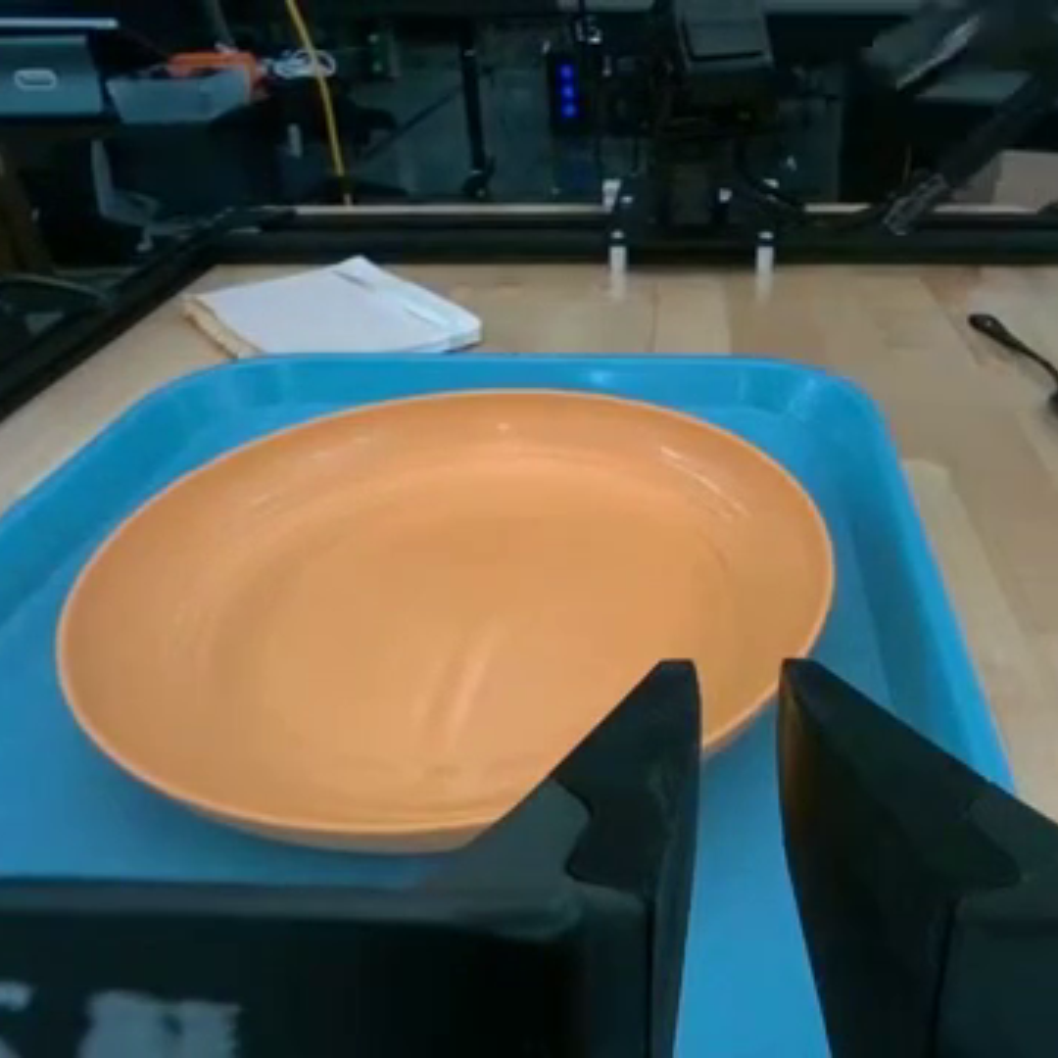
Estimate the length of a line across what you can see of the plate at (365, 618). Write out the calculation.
True span ≈ 24.5 cm
Edges: (91, 740), (794, 481)
Span in the image = sqrt((794 - 91)^2 + (740 - 481)^2) = 749 px
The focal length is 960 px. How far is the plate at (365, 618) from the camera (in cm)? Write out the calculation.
Distance from the camera = focal length * true span / span in the image = 960 * 24.5 / 749 = 31.4 cm
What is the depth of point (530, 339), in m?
0.590
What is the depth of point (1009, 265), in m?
0.712
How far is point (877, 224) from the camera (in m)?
0.725
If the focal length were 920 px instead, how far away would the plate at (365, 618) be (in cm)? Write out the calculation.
Distance from the camera = focal length * true span / span in the image = 920 * 24.5 / 749 = 30.1 cm
